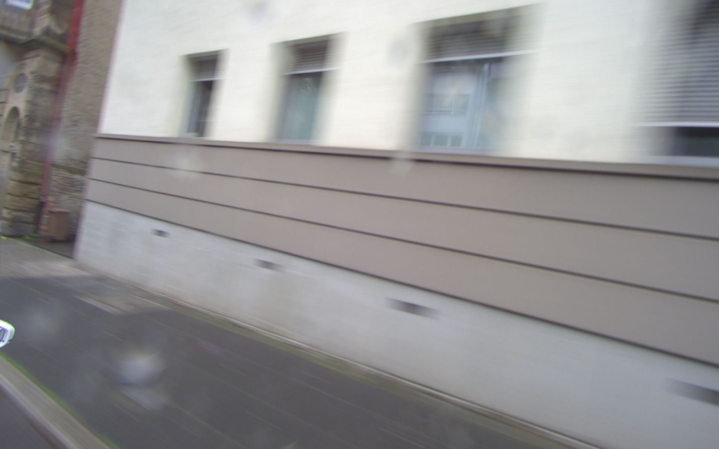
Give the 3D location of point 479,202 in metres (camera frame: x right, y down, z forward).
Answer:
(1.12, -0.29, 3.50)

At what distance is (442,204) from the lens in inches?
146

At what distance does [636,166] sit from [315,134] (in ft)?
12.3

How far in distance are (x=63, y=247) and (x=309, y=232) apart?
8.95 m

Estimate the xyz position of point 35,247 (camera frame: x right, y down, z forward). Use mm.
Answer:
(-8106, 299, 9203)

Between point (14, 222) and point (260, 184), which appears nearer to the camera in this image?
point (260, 184)

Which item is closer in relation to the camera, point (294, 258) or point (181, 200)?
point (294, 258)

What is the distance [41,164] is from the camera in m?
10.5

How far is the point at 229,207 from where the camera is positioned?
17.3 ft

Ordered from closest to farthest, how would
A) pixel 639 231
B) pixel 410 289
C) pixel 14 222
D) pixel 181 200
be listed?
1. pixel 639 231
2. pixel 410 289
3. pixel 181 200
4. pixel 14 222

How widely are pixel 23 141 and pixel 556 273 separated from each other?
43.5 feet

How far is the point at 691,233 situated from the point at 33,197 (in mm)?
13977

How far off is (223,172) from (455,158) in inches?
137

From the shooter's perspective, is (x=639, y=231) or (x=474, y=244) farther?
(x=474, y=244)

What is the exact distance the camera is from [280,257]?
475cm

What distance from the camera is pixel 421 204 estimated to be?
3790mm

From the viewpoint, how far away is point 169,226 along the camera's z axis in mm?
6063

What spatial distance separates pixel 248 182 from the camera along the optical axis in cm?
514

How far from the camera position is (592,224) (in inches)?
120

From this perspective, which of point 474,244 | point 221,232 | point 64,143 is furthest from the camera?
point 64,143

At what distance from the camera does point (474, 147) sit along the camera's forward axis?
155 inches

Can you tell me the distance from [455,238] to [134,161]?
6.10 meters

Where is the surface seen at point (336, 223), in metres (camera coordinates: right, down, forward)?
(-0.29, -0.13, 4.34)
